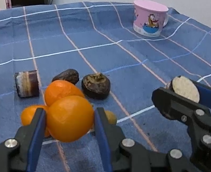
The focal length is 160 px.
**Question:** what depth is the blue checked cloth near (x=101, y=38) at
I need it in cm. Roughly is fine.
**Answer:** 37 cm

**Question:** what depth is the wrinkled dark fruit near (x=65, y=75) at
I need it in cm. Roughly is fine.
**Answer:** 20 cm

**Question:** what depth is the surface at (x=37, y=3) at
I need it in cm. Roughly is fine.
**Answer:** 144 cm

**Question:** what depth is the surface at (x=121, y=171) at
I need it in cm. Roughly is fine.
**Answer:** 7 cm

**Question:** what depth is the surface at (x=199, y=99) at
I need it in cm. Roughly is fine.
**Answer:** 13 cm

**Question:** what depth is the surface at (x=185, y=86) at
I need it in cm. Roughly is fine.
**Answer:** 13 cm

